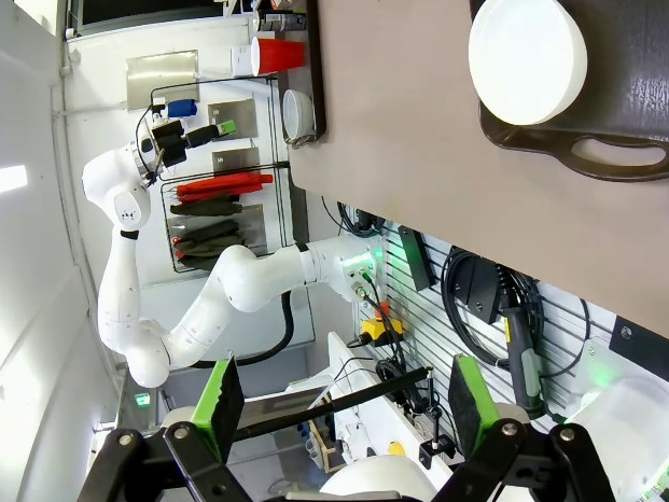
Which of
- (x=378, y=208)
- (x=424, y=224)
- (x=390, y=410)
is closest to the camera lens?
(x=424, y=224)

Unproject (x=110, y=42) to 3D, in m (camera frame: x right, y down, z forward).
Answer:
(-2.473, -2.305, 3.385)

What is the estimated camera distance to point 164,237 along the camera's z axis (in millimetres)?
4220

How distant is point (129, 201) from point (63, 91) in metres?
4.015

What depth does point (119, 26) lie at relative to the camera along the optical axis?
3.366m

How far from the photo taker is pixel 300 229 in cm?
445.0

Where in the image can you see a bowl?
[525, 56]

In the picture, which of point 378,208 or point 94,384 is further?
point 94,384

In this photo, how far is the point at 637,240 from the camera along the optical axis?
0.774 ft

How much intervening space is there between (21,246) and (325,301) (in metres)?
3.254

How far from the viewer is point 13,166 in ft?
7.518

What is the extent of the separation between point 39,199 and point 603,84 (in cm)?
379.2

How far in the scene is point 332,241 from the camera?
3.374 ft

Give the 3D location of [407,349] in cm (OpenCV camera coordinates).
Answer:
(18.1, 24.4, 93.5)

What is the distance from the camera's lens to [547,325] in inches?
20.23

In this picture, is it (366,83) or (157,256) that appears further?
(157,256)

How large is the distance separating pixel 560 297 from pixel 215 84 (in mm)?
4286

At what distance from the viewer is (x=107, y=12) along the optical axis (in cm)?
325.9

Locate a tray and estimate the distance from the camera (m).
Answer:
(626, 119), 0.221 m
